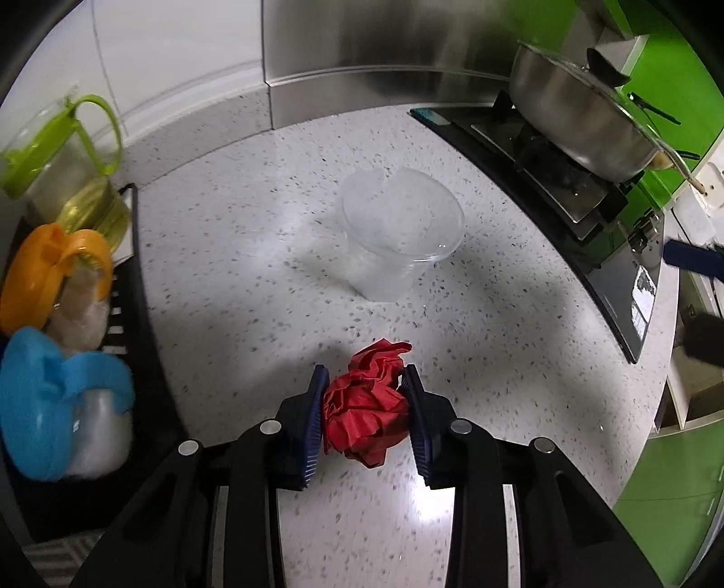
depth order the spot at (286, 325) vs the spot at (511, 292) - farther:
spot at (511, 292)
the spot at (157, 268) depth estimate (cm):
17.6
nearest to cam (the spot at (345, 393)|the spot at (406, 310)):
spot at (345, 393)
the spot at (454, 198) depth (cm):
14.1
